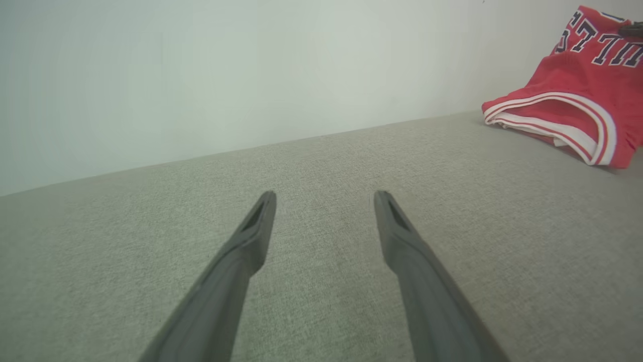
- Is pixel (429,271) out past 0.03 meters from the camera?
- yep
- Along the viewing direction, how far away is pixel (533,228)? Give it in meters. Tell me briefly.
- About 0.187 meters.
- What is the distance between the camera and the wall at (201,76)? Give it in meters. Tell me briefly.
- The wall at (201,76) sits about 0.441 meters away.
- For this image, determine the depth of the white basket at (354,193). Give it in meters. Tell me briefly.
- I can't spot any white basket.
